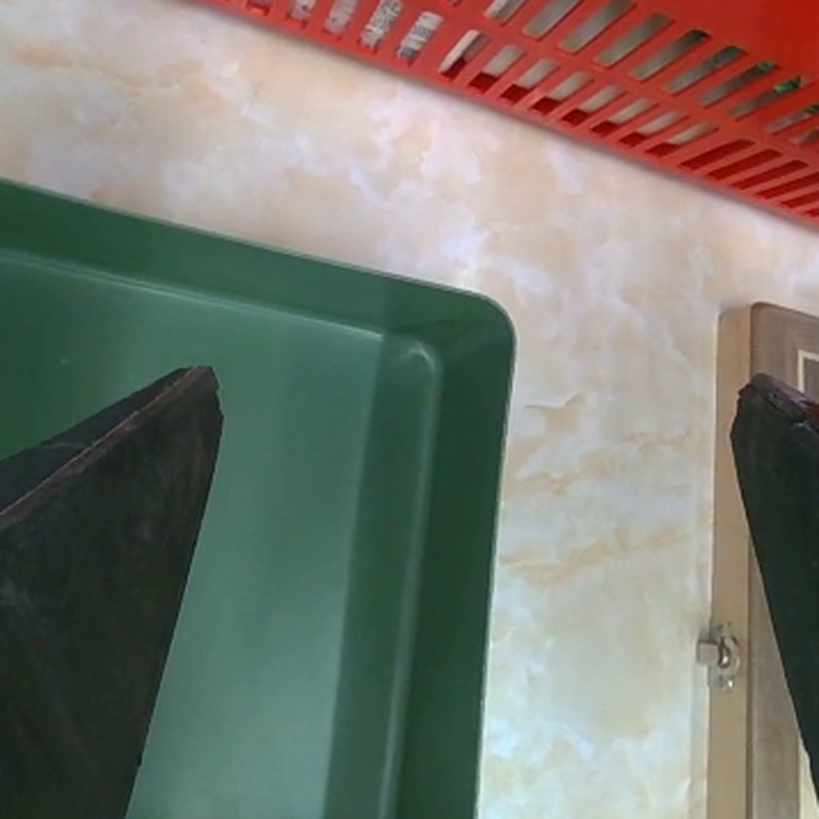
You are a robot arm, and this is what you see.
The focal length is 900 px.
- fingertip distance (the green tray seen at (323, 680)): 7.5 inches
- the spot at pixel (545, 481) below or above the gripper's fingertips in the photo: below
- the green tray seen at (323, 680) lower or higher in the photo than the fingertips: lower
